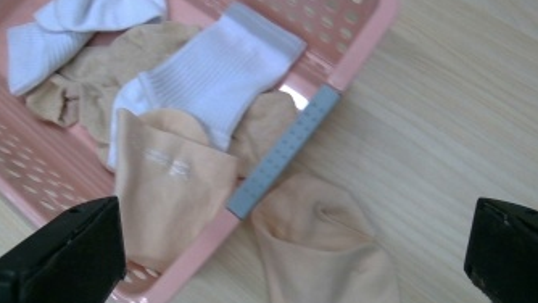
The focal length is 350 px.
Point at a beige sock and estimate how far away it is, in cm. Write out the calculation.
Position in the image: (329, 271)
Edge pixels: (267, 285), (391, 263)
Apparent size = √((391 - 267)² + (285 - 263)²) = 126 px
True size ≈ 8.4 cm
Distance from the camera = focal length · true size / apparent size = 350 · 8.4 / 126 = 23.3 cm
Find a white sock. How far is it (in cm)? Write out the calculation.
Position in the image: (232, 62)
Edge pixels: (171, 57), (230, 135)
Apparent size = √((230 - 171)² + (135 - 57)²) = 98 px
True size ≈ 7.1 cm
Distance from the camera = focal length · true size / apparent size = 350 · 7.1 / 98 = 25.4 cm
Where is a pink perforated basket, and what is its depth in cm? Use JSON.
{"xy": [33, 157], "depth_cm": 24.2}
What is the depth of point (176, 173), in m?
0.217
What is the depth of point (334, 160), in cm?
25.1
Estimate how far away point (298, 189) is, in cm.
22.8
